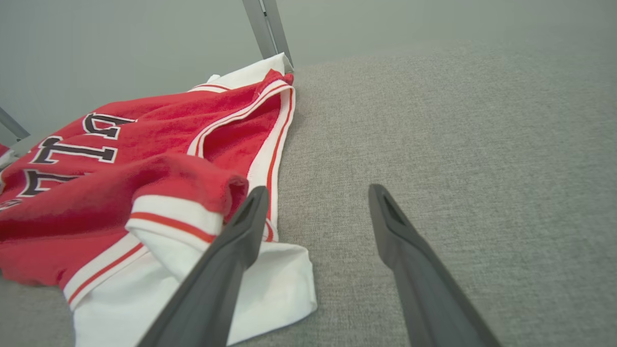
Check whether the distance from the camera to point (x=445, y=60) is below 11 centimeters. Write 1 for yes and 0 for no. 0
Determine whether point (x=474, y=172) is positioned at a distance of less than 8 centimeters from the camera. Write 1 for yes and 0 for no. 0
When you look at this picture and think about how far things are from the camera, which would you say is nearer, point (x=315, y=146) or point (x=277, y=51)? point (x=315, y=146)
